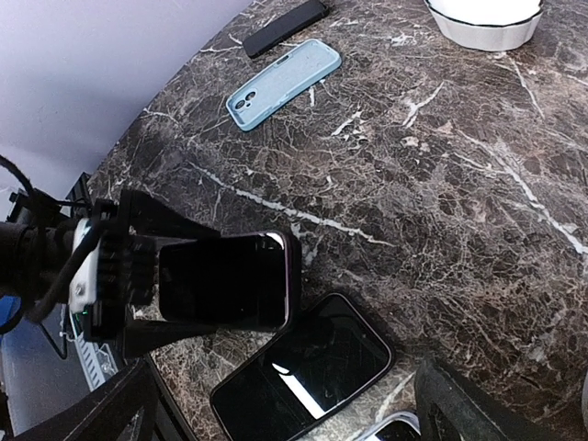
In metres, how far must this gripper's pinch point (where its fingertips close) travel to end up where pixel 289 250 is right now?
0.127

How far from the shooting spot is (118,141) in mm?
543

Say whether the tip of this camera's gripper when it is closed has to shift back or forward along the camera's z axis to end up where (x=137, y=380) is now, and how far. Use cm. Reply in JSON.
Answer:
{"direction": "back", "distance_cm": 1.7}

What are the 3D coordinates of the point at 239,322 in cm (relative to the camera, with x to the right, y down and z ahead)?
(-3.4, 7.4, 22.1)

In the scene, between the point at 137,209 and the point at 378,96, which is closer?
the point at 137,209

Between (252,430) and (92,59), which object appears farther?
(92,59)

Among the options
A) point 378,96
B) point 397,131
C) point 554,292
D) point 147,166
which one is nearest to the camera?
point 554,292

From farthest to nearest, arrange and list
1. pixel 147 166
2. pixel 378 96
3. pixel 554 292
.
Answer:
pixel 147 166, pixel 378 96, pixel 554 292

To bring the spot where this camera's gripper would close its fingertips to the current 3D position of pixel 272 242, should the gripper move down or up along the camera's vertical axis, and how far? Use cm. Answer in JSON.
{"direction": "up", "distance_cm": 3.7}

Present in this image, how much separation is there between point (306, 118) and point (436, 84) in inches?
5.66

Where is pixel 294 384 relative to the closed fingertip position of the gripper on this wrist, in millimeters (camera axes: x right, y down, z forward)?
(6, 67, 116)

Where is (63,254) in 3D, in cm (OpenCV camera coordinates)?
(-15.4, 2.3, 18.1)

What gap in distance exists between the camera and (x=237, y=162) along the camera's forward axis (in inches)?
13.77

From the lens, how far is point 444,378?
0.248 ft

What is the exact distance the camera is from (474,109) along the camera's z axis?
241mm

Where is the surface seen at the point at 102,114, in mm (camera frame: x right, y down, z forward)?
(-365, -213, 531)

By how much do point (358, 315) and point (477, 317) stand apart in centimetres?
8.5

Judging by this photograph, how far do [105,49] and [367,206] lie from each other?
558 mm

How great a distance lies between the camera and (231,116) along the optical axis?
14.80 inches

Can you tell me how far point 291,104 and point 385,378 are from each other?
11.77 inches

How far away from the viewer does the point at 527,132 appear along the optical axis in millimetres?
208

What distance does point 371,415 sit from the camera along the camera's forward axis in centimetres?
18.6

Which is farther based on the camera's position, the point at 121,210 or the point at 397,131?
the point at 397,131

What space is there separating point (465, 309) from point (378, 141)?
0.165m

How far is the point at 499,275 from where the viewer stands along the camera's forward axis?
0.185 metres

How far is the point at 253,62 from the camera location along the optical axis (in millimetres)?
432

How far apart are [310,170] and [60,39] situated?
525 millimetres
